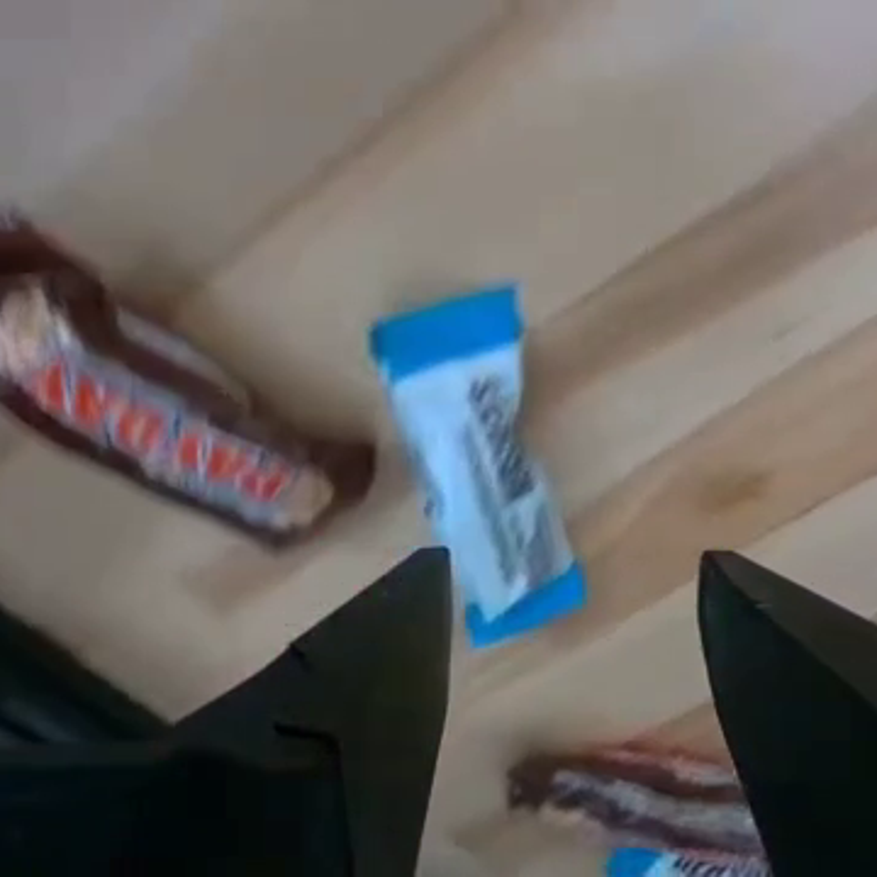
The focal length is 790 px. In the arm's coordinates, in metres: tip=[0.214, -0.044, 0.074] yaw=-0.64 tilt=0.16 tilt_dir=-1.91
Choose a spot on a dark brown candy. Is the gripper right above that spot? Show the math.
Dark brown candy: pixel (118, 390)
Going straight down, the gripper lands at: (534, 353)
Offset right in the image ≈ -0.086 m
Offset up in the image ≈ 0.002 m
Image right, in the arm's axes = (cos(yaw), sin(yaw)) = (cos(-0.64), sin(-0.64)) = (0.802, -0.597)
Image up, in the arm's axes = (-sin(yaw), cos(yaw)) = (0.597, 0.802)
Move = offset right × image right + offset up × image up = -0.086 × (0.802, -0.597) + 0.002 × (0.597, 0.802) = (-0.068, 0.053) m
Target = tip + move = (0.214, -0.044) + (-0.068, 0.053) = (0.146, 0.009) m
Distance to move = √((-0.068)² + 0.053²) = 0.086 m
Lined up (within 0.02 m)? 0.086 ≥ 0.02, so no
